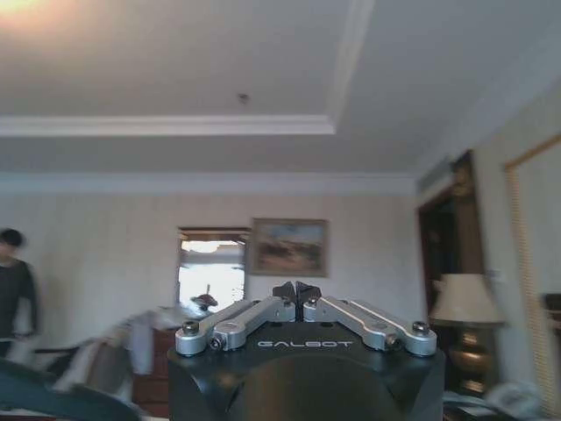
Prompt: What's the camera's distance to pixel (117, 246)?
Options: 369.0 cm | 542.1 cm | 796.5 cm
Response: 369.0 cm

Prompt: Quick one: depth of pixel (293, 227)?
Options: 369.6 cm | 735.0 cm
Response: 369.6 cm

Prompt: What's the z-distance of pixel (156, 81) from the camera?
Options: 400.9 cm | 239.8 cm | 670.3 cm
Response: 239.8 cm

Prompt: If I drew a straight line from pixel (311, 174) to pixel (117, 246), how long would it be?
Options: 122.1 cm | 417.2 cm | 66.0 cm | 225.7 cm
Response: 225.7 cm

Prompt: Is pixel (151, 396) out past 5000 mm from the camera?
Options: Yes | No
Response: No

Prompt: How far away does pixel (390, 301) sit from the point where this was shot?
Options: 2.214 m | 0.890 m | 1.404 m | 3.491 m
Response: 3.491 m

